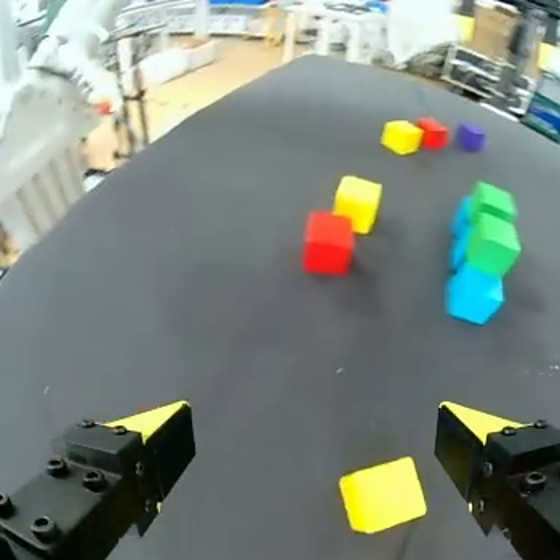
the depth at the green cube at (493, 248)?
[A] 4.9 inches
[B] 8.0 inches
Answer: B
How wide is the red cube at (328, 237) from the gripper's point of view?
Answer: 1.3 inches
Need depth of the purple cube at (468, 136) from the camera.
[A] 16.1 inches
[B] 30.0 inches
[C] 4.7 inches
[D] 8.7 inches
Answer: A
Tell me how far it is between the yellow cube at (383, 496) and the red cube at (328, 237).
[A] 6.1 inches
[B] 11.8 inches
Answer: A
